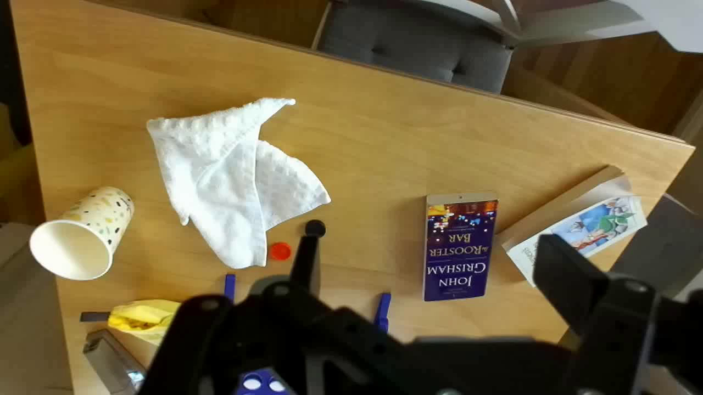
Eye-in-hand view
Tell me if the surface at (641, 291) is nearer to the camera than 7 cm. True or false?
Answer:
false
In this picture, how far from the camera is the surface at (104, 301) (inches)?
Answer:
26.5 in
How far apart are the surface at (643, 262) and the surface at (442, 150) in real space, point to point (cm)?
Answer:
87.5 cm
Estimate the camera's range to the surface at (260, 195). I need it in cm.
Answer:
57.9 cm
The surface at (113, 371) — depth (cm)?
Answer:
71.9 cm
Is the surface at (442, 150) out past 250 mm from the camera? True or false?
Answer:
true
